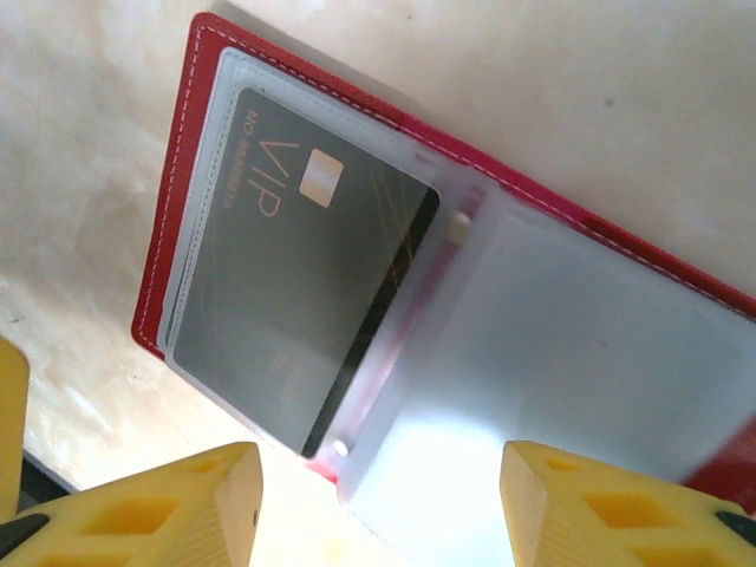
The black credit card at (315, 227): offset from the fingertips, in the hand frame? 0.6 in to the left, 1.5 in up, 1.4 in forward
